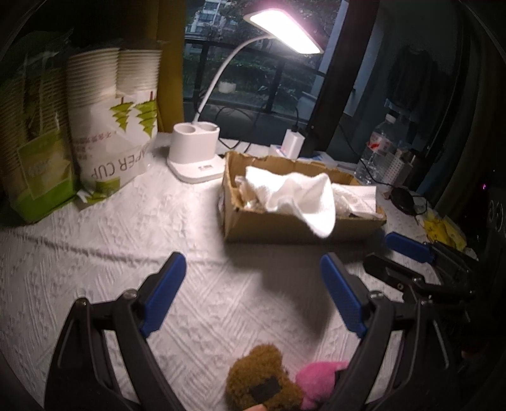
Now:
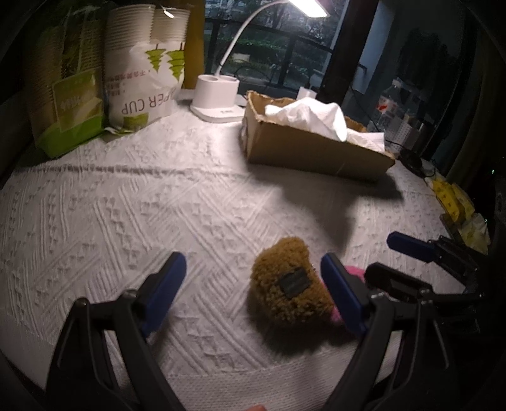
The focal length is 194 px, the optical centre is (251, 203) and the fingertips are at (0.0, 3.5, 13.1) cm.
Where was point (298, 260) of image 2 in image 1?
[269, 371]
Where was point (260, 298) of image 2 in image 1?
[235, 399]
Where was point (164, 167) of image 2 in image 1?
[138, 253]
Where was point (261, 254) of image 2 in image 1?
[235, 366]
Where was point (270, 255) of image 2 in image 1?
[243, 369]
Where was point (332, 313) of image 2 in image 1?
[302, 404]
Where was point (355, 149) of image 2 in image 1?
[344, 222]
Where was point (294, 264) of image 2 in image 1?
[265, 377]
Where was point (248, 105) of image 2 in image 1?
[225, 175]
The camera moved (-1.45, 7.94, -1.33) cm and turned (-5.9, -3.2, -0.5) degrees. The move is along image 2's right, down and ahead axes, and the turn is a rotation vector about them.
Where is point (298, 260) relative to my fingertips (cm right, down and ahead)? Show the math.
Same point in image 1: (269, 371)
Lens distortion: too large to triangulate
Estimated depth ≈ 13.5 cm
Right of the camera ≈ 3.4 cm
Down from the camera ≈ 4.1 cm
From the fingertips = (right, down, depth) − fingertips = (3.4, 4.1, 13.5) − (0.0, 3.5, 13.1) = (3.4, 0.6, 0.4) cm
Would the fingertips close on that exact spot? maybe
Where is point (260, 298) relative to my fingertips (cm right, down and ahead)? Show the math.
Same point in image 1: (235, 399)
Lens distortion: too large to triangulate
Estimated depth ≈ 12.1 cm
Right of the camera ≈ 0.6 cm
Down from the camera ≈ 6.4 cm
From the fingertips = (right, down, depth) − fingertips = (0.6, 6.4, 12.1) − (0.0, 3.5, 13.1) = (0.6, 2.9, -1.0) cm
Would the fingertips close on that exact spot? no
